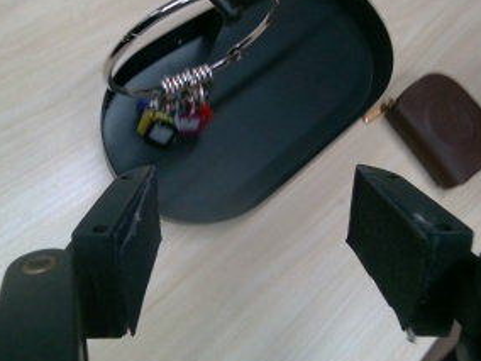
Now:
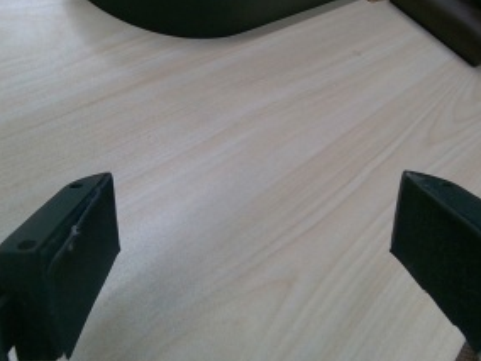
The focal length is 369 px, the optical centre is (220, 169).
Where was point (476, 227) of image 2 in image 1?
on the gripper
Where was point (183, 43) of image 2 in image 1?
[206, 231]
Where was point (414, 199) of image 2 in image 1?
on the gripper
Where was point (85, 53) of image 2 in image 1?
hidden
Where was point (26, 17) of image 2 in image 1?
hidden
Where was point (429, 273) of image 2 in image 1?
on the gripper
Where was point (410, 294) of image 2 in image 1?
out of view
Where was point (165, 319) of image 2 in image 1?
out of view
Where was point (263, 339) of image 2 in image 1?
out of view
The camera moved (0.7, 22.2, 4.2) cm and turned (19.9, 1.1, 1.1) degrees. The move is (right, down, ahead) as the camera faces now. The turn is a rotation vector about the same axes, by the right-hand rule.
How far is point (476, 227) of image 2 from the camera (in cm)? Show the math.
Match in image 1: it moves with the camera, so can't triangulate
Depth by eye ≈ 6.9 cm
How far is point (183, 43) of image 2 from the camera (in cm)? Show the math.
Match in image 1: (206, 231)
Lens distortion: small
Without the rotation = (206, 231) rotated by (-19.9, -1.1, -1.1) degrees = (199, 378)
Parallax in y = 378 − 43 = 335 px
Pixels from centre = 378 − 169 = 209 px
Depth = (focal length × move down − pixels from centre × move ahead) / parallax = (369 × 22.2 − 209 × 4.2) / 335 = (8191.8 − 877.8) / 335 = 7314 / 335 = 21.8 cm
